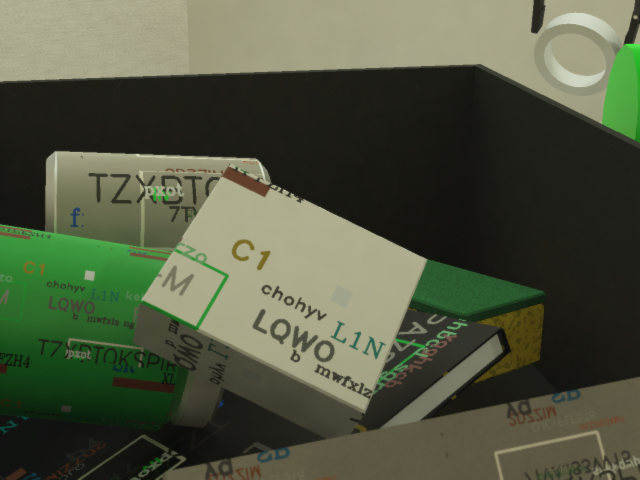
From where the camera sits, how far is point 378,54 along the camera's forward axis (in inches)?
132.48

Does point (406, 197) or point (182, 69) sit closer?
point (406, 197)

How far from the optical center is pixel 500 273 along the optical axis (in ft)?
2.047

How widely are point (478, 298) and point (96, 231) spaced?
7.74 inches

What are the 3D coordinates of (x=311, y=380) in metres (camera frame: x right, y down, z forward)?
(-0.003, 0.047, 0.304)

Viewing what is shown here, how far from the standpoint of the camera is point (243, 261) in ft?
1.062

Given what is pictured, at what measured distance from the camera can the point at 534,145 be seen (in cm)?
56.1

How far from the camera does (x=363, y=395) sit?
0.306 meters

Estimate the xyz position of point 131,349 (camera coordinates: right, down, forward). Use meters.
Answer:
(-0.069, 0.040, 0.333)

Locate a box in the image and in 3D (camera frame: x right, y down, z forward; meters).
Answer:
[280, 303], at (-0.014, 0.022, 0.318)

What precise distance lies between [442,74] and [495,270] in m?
0.141

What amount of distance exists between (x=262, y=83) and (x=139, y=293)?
294mm

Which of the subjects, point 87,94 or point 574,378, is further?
point 87,94

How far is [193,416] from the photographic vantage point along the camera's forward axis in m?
0.355

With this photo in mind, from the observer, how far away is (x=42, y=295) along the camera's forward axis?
32.6 cm

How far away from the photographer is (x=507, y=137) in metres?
0.597

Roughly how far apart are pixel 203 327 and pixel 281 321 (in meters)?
0.027

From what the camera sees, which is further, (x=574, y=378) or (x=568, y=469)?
(x=574, y=378)
